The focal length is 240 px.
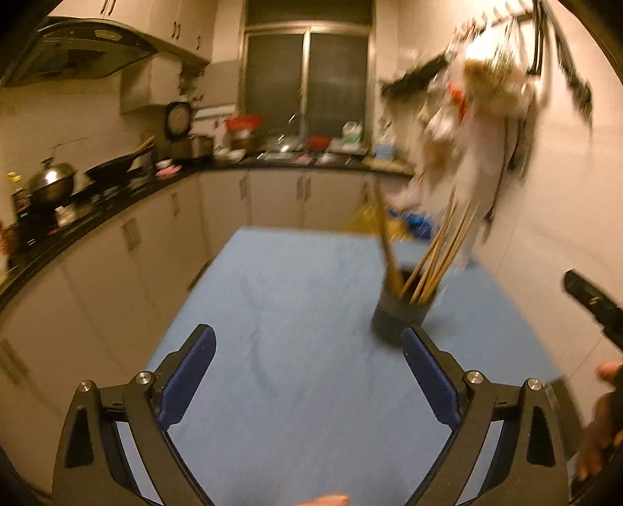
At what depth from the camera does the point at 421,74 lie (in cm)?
87.5

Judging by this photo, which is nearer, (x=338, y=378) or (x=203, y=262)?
(x=338, y=378)

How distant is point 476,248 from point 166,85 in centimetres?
196.4

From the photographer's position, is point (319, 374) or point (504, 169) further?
point (504, 169)

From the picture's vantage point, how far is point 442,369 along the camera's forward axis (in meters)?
0.072

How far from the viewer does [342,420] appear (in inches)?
9.01

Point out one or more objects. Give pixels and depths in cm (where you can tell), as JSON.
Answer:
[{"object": "wok", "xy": [109, 167]}, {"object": "dark cup", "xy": [399, 317], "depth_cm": 29.8}, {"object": "blue-covered table", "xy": [292, 292], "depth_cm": 43.2}]

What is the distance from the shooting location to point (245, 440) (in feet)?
0.654

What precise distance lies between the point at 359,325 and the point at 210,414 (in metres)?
0.256

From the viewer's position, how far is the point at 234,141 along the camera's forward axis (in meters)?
1.608

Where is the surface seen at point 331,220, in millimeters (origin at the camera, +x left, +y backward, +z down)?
(-145, -1567, -257)

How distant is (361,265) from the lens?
52.5 centimetres

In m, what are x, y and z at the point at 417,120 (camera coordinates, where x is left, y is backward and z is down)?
(-0.671, -1.199, -0.868)

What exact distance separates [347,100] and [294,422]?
2143 mm

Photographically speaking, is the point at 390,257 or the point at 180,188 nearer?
the point at 390,257

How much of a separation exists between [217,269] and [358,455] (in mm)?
422

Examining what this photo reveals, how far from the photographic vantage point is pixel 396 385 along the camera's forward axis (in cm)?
27.0

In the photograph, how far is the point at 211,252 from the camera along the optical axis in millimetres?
1729
